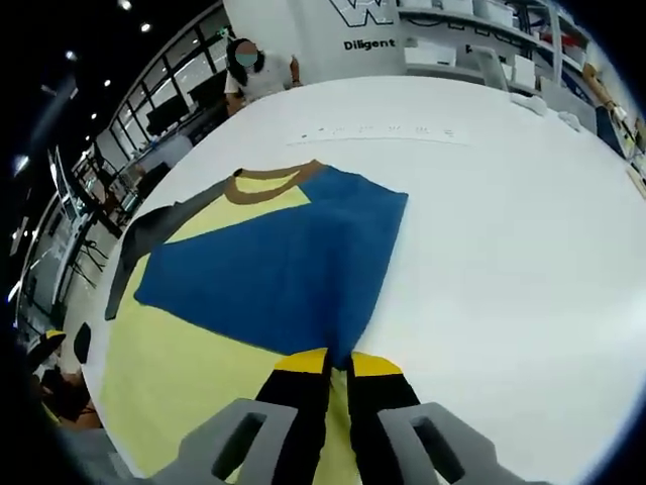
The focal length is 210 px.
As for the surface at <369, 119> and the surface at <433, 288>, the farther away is the surface at <369, 119>.
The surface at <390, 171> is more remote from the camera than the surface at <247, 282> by 5 cm.
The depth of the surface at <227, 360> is 13 cm.
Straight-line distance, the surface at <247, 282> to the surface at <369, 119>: 32 cm.
